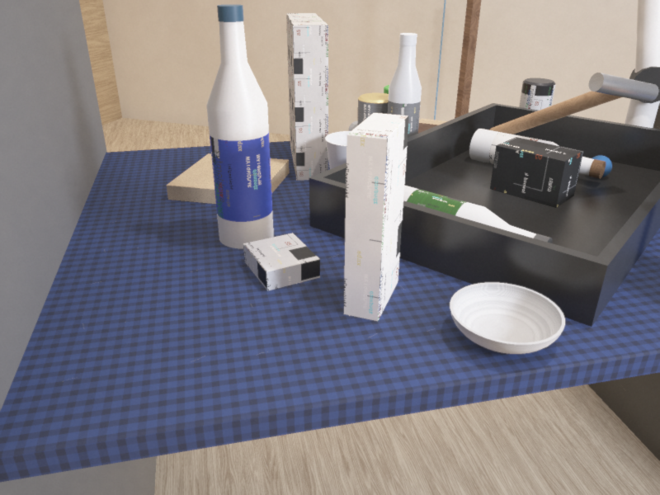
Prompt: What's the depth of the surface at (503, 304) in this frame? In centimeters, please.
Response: 62.1 centimetres.

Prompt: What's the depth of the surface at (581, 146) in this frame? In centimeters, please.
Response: 111.0 centimetres.

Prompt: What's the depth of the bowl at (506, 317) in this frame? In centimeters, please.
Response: 61.2 centimetres.

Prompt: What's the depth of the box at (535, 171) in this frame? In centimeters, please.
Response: 88.5 centimetres.

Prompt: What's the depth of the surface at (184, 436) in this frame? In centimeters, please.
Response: 47.7 centimetres.

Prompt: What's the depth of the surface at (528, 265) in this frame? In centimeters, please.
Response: 62.5 centimetres.

